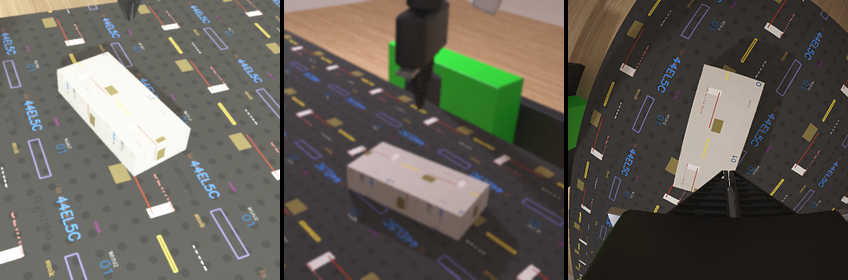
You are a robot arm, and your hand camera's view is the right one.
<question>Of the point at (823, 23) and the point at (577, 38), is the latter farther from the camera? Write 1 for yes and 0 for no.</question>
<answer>1</answer>
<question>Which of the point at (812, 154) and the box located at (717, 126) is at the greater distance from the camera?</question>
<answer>the point at (812, 154)</answer>
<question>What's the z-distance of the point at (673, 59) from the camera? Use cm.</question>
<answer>27.0 cm</answer>
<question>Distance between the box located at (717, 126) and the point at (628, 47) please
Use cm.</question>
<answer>21.1 cm</answer>
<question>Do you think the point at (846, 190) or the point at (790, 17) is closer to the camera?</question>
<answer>the point at (790, 17)</answer>
